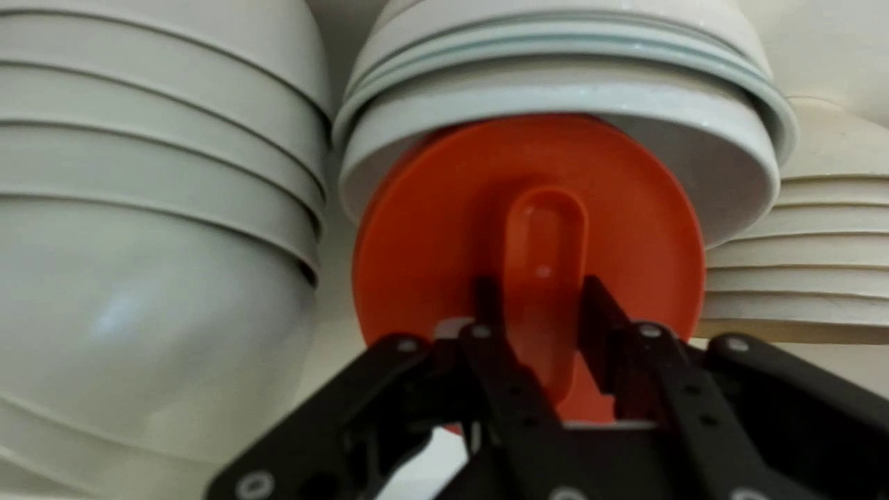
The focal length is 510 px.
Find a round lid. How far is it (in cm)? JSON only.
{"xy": [532, 202], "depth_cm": 15.4}
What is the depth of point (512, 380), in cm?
10.0
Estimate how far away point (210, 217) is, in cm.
15.6
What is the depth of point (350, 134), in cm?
20.2
